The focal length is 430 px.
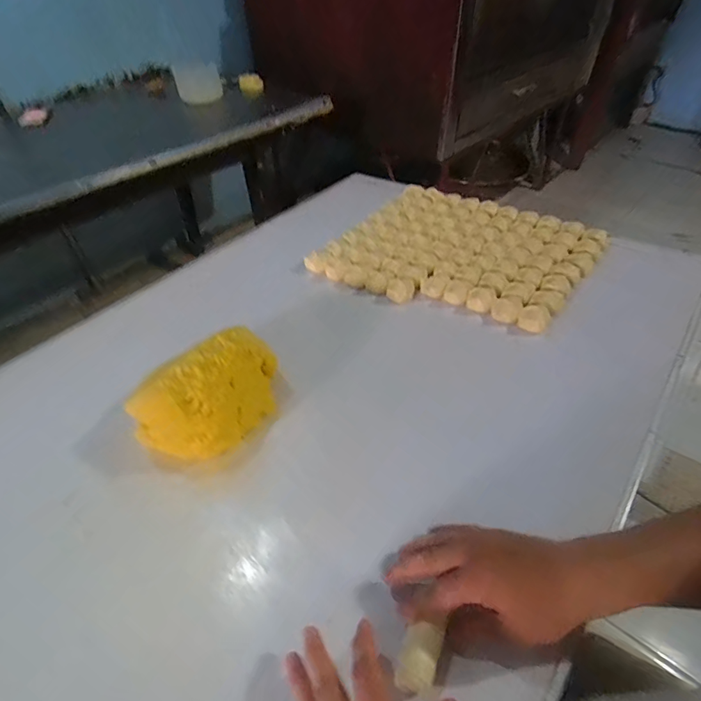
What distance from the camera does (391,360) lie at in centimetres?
76.5

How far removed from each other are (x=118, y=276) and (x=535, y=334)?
86.05 inches

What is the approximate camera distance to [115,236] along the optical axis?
2154mm

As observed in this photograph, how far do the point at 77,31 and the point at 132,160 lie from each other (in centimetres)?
46.2

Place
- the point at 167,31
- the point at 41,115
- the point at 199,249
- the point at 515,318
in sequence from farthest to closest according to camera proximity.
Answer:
1. the point at 199,249
2. the point at 167,31
3. the point at 41,115
4. the point at 515,318

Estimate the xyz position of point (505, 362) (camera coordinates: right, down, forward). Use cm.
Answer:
(24.6, 2.0, 68.5)

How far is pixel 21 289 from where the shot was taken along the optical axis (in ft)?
6.09

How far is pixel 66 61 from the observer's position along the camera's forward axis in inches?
65.15

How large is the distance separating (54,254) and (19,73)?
2.295 ft

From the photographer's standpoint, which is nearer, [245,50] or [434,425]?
[434,425]

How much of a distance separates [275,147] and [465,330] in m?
1.28

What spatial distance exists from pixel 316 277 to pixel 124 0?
5.665 ft

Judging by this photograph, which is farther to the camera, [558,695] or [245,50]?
[245,50]

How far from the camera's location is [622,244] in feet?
2.51

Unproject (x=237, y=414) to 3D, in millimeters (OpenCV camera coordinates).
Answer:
(-132, 75, 506)

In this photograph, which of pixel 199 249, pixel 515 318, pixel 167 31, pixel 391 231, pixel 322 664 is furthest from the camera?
pixel 199 249

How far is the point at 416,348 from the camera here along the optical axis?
74.2cm

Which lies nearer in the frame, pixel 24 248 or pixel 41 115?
pixel 41 115

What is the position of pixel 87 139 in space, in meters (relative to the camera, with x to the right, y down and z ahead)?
(-1.085, -0.874, 1.784)

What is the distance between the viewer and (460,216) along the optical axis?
2.840ft

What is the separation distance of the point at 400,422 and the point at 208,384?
0.39 m

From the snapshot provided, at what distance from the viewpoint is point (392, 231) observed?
84.1 centimetres

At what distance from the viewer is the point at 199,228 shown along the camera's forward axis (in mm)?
2423
